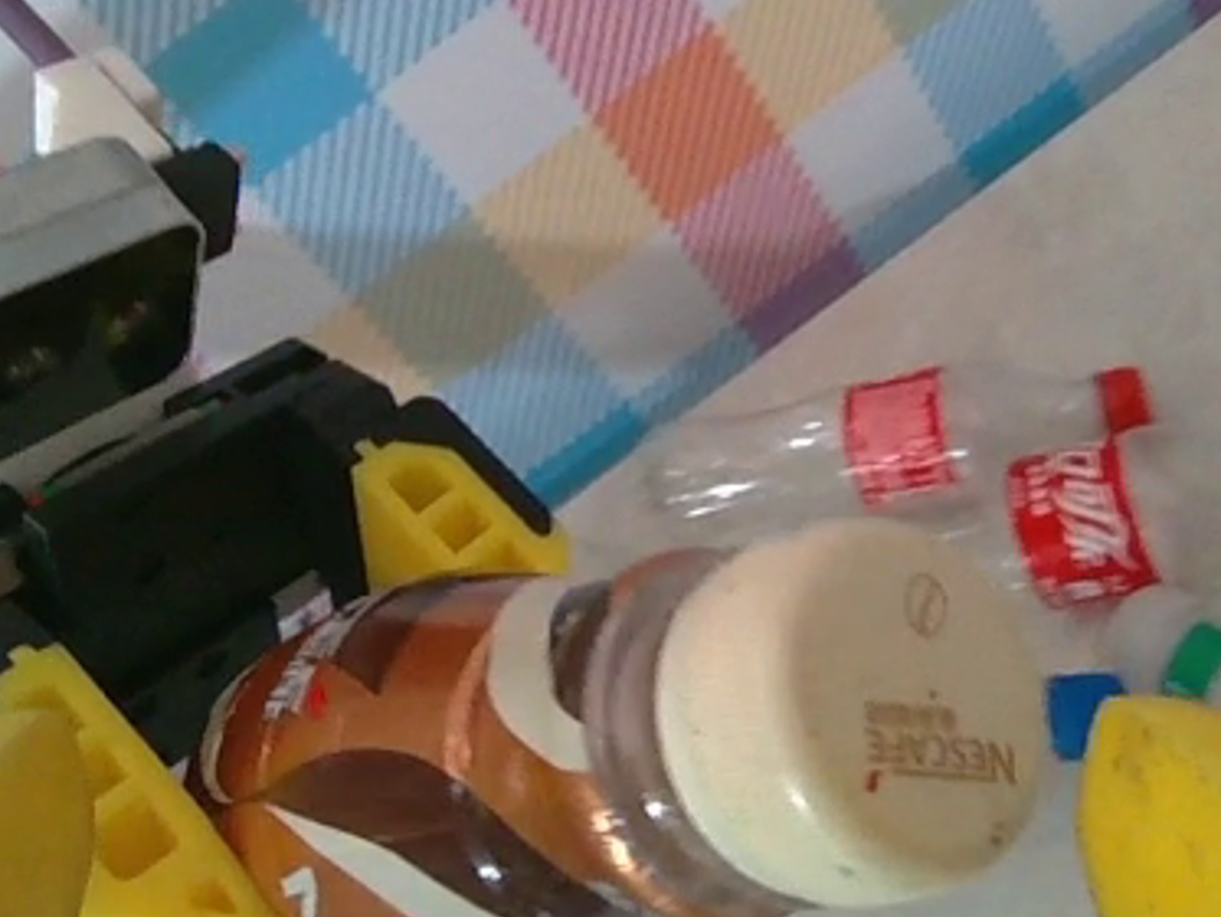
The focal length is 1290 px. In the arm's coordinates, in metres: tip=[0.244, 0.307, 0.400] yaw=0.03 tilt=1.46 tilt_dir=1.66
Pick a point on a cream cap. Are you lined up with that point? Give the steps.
Cream cap: pixel (856, 718)
Spot straight below the gripper: below the image
Error right in the image ≈ 0.016 m
Error up in the image ≈ 0.011 m
Image right, in the arm's axes = (cos(yaw), sin(yaw)) = (cos(0.03), sin(0.03)) = (1.000, 0.030)
Image up, in the arm's axes = (-sin(yaw), cos(yaw)) = (-0.030, 1.000)
Move = error right × image right + error up × image up = 0.016 × (1.000, 0.030) + 0.011 × (-0.030, 1.000) = (0.016, 0.011) m
Target = tip + move = (0.244, 0.307) + (0.016, 0.011) = (0.260, 0.318) m
Distance to move = √(0.016² + 0.011²) = 0.019 m
Lined up (within 0.02 m)? 0.019 < 0.02, so yes
